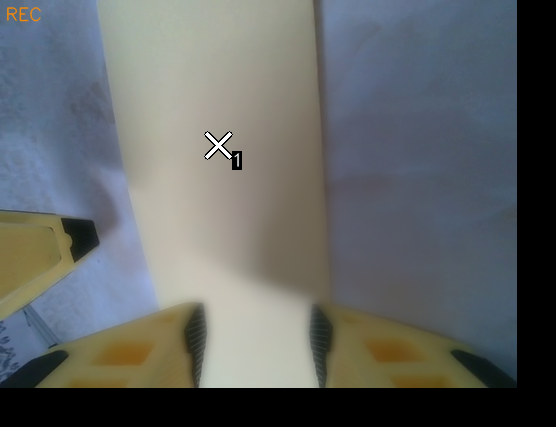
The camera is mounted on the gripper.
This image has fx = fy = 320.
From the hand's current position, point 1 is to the left.
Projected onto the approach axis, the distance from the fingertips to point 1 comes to 2.9 centimetres.
